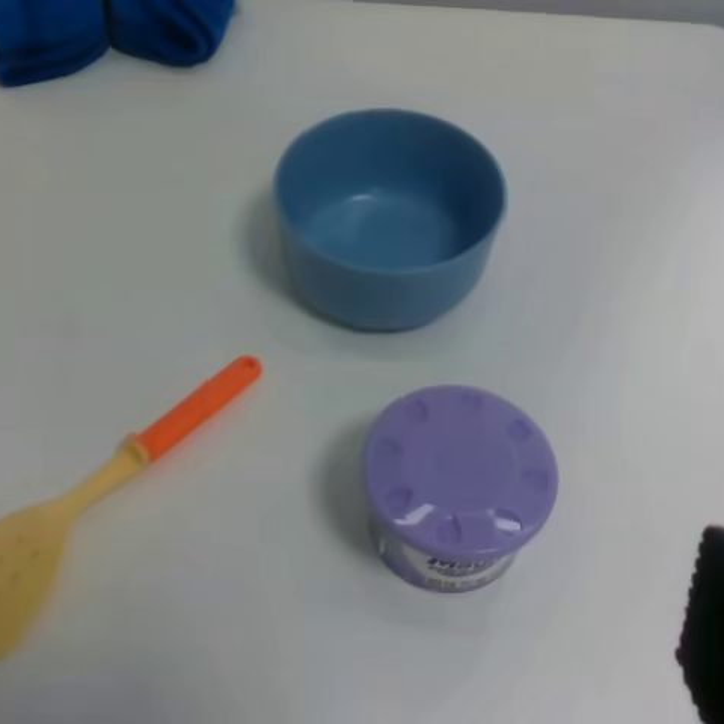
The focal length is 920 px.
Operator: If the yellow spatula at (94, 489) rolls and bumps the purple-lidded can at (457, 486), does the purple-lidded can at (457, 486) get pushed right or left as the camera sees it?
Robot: right
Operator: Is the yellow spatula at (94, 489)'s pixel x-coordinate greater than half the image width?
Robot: no
